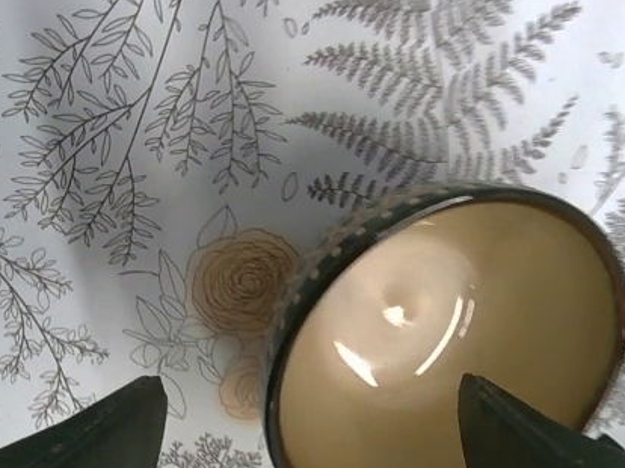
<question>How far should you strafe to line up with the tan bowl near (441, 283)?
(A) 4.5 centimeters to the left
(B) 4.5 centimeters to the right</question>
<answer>(B)</answer>
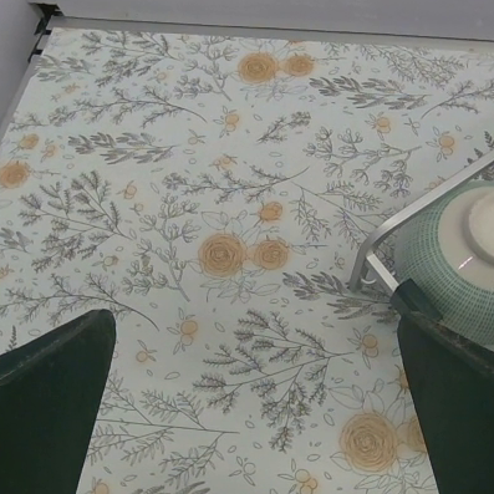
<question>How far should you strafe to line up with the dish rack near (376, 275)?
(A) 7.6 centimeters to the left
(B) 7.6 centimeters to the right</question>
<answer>(B)</answer>
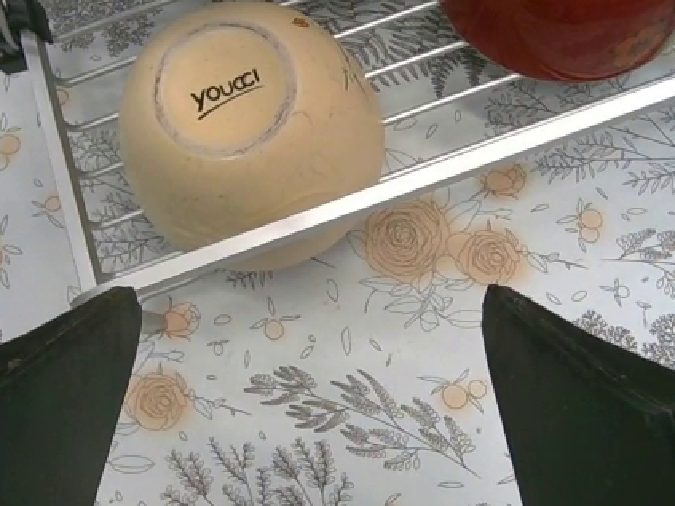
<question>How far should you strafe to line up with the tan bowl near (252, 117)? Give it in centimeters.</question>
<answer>1.9 centimeters to the left.</answer>
